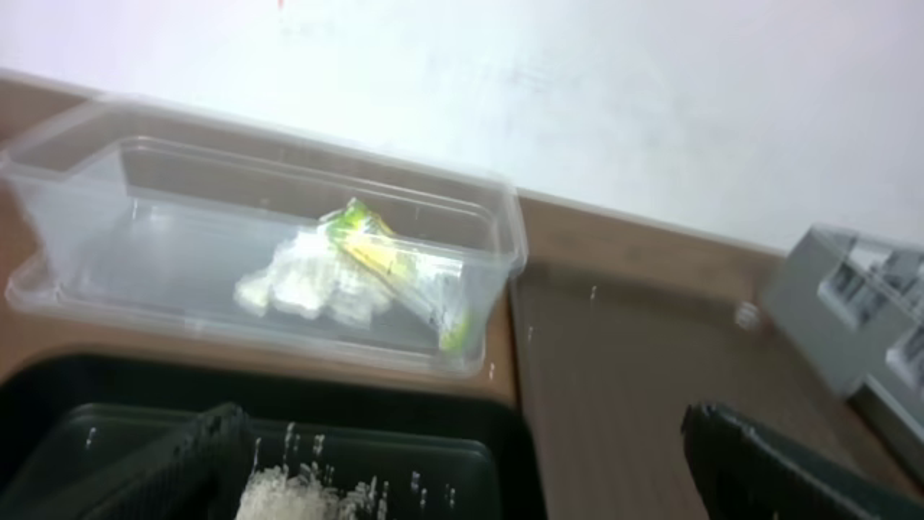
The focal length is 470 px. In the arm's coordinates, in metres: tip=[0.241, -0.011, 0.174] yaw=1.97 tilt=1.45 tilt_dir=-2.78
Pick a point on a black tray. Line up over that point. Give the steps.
Black tray: at (456, 439)
Going straight down, the gripper lands: below the picture
Gap right in the picture ≈ 0.043 m
Gap up in the picture ≈ 0.124 m
Picture right, in the arm's axes = (cos(yaw), sin(yaw)) = (cos(1.97), sin(1.97)) = (-0.389, 0.921)
Picture up, in the arm's axes = (-sin(yaw), cos(yaw)) = (-0.921, -0.389)
Move = gap right × picture right + gap up × picture up = 0.043 × (-0.389, 0.921) + 0.124 × (-0.921, -0.389) = (-0.131, -0.009) m
Goal = tip + move = (0.241, -0.011) + (-0.131, -0.009) = (0.110, -0.020) m
Length of the move = √((-0.131)² + (-0.009)²) = 0.131 m
Lined up to begin with (within 0.02 m)? 0.131 ≥ 0.02, so no
